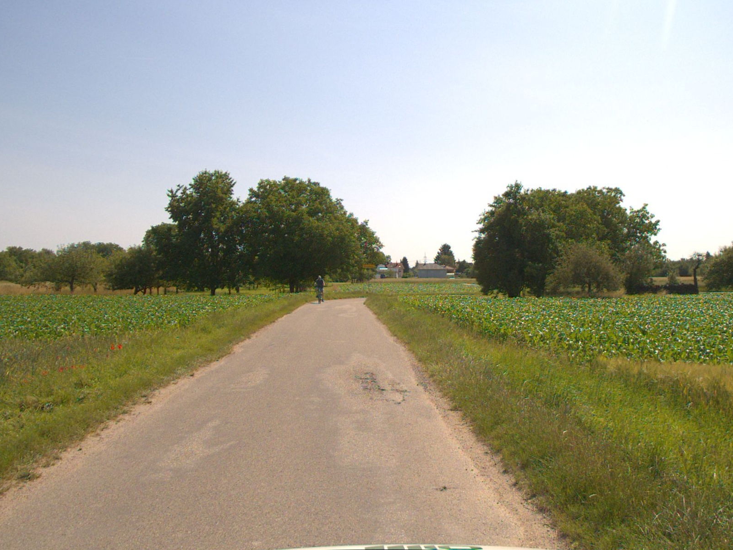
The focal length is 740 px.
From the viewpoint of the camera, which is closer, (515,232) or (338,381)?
(338,381)

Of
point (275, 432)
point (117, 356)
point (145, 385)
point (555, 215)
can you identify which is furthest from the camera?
point (555, 215)

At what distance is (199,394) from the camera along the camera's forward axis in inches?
383

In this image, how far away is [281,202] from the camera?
258ft

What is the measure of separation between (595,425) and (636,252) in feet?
251

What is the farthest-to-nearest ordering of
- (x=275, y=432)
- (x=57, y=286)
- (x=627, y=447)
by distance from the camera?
(x=57, y=286)
(x=275, y=432)
(x=627, y=447)

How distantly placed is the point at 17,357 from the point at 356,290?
6108 cm

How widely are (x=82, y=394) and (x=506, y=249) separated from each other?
58.3 meters

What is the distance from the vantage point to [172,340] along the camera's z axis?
53.3ft

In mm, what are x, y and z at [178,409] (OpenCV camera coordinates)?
(-2183, 1487, 8658)

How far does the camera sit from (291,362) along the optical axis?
1289 centimetres

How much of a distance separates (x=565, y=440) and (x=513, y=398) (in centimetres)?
194

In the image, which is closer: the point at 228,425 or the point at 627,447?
the point at 627,447

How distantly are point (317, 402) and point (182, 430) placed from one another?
1926mm

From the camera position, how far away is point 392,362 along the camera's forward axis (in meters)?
13.0

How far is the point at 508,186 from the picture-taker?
66098 mm

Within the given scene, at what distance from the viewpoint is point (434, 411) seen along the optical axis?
27.2ft

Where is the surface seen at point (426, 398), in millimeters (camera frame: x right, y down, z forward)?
(754, 1472, 9261)

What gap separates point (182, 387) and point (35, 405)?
2.24 metres

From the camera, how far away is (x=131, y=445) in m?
6.86

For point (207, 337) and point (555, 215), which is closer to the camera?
point (207, 337)

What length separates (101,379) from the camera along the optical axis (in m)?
10.3

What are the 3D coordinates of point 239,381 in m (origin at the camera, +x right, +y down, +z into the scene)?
(-1.85, 1.48, 10.89)
